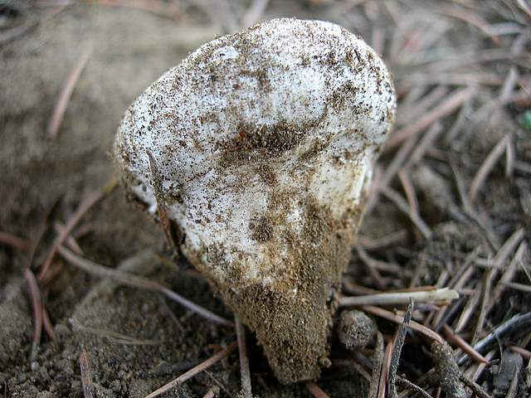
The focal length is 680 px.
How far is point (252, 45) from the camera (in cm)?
10.2
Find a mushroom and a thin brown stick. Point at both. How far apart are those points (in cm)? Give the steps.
Mushroom: at (265, 172), depth ≈ 10.9 cm
Thin brown stick: at (138, 284), depth ≈ 13.0 cm
Gap across the image ≈ 3.2 cm
Depth gap = 13.0 − 10.9 = 2.1 cm
Total distance = √(gap across the image² + depth gap²) = √(3.2² + 2.1²) = 3.8 cm
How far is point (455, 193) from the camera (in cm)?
14.3
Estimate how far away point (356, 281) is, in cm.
13.3
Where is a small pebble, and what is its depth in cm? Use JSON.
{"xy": [355, 329], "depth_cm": 11.6}
